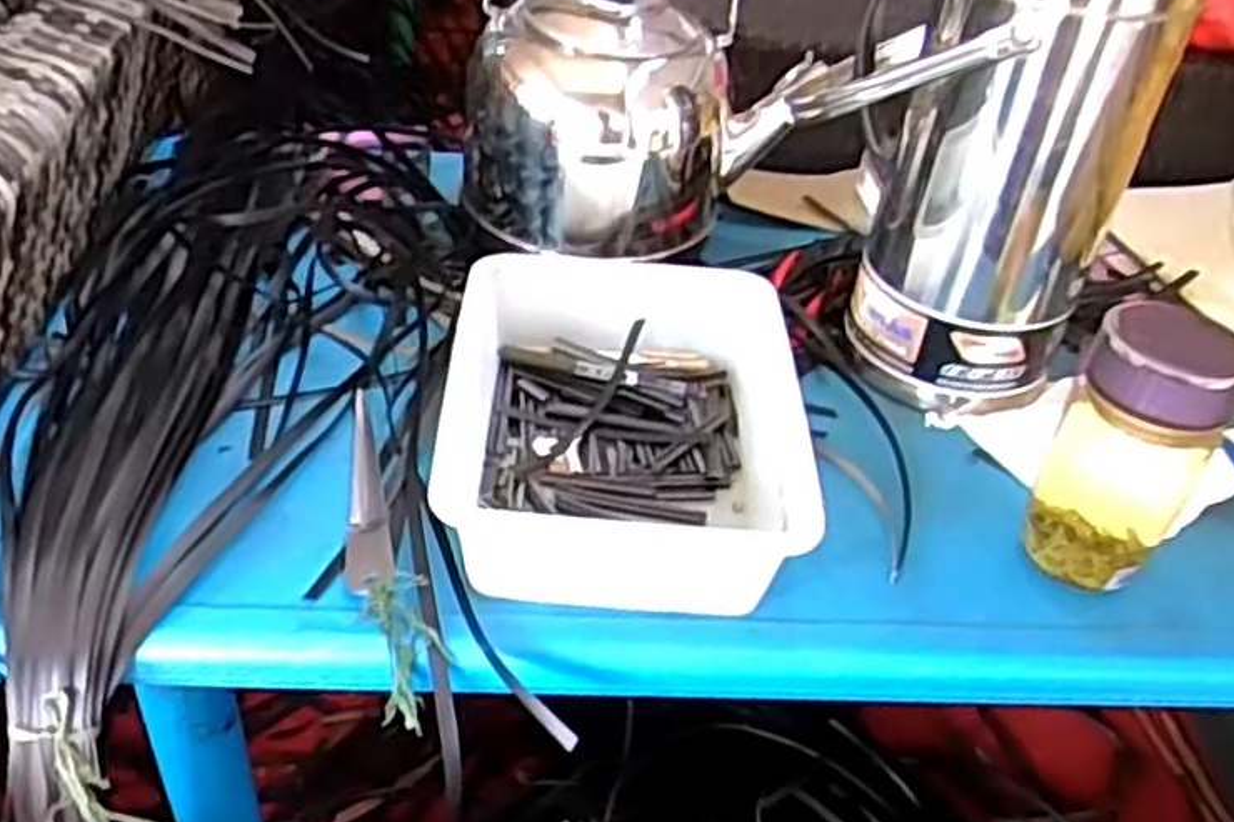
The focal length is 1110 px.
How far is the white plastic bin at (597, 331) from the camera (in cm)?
69.4
